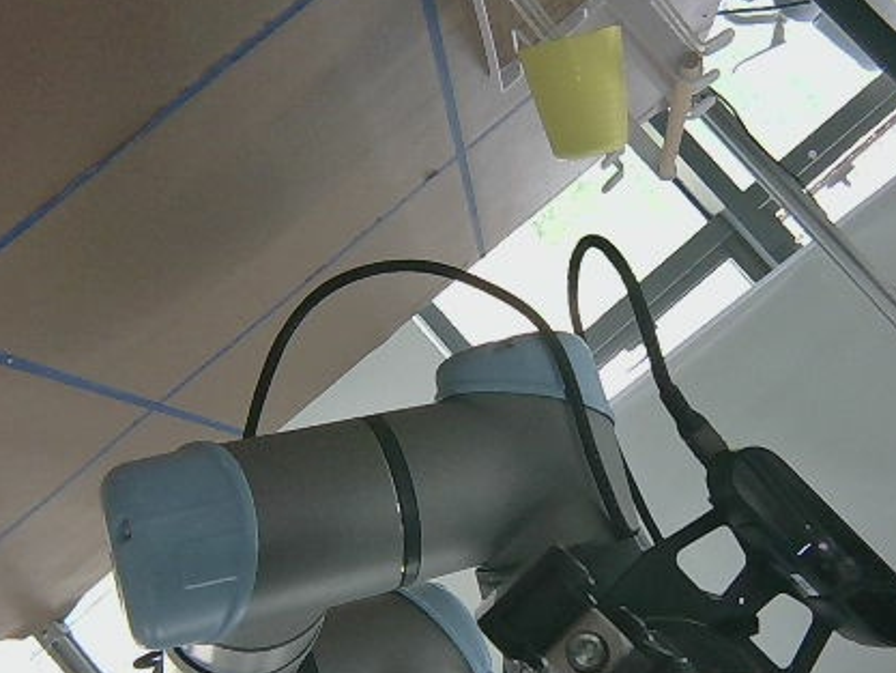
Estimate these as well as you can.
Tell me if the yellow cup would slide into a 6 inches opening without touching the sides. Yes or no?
yes
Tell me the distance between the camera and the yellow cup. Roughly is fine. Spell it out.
twenty-seven inches
